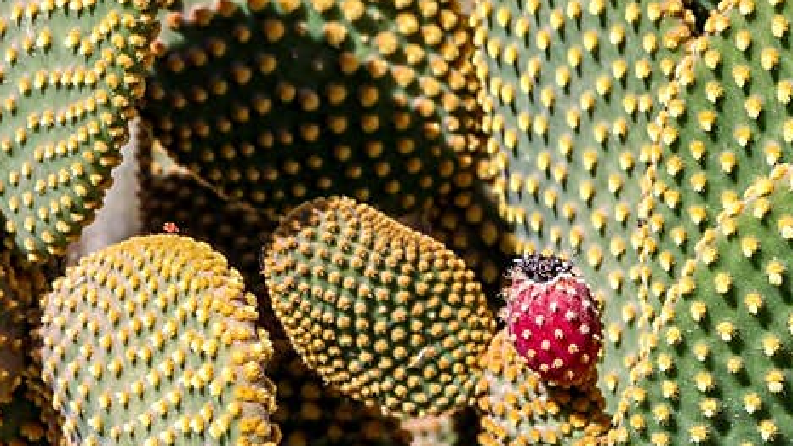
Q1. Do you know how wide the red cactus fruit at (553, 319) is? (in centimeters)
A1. Approximately 2.1 cm

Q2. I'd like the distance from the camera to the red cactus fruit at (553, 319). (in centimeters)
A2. Approximately 62.8 cm

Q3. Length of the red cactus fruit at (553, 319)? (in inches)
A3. Approximately 1.3 in

